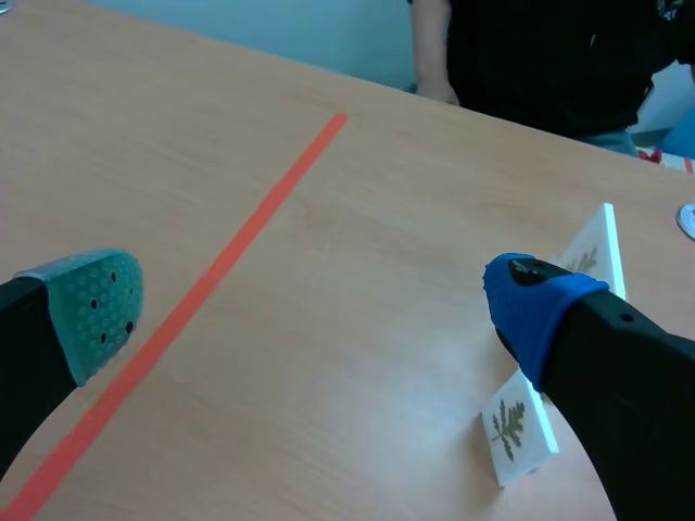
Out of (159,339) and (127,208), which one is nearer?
(159,339)

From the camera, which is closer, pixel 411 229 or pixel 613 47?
pixel 411 229

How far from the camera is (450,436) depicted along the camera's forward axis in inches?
13.50

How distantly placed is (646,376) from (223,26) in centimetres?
116.9

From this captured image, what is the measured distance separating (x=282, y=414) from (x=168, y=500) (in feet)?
0.323

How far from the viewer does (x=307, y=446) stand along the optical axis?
33.0 cm

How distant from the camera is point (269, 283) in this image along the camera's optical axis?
0.418 meters

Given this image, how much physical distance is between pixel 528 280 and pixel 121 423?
0.345 meters

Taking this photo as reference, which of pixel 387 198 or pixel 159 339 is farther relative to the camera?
pixel 387 198

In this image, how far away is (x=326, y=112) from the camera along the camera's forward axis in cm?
59.6

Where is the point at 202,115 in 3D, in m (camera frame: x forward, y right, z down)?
(0.573, -0.206, -0.194)

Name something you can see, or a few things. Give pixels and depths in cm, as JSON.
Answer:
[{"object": "small card", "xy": [513, 428], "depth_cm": 29.5}]

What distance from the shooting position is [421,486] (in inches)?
12.56

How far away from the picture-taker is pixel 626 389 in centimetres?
7.0

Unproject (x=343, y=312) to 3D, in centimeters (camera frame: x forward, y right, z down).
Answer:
(40.5, -1.0, 5.1)

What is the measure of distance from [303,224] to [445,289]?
0.549 feet

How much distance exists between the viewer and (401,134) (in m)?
0.578

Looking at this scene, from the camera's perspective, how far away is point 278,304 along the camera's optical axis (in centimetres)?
40.4
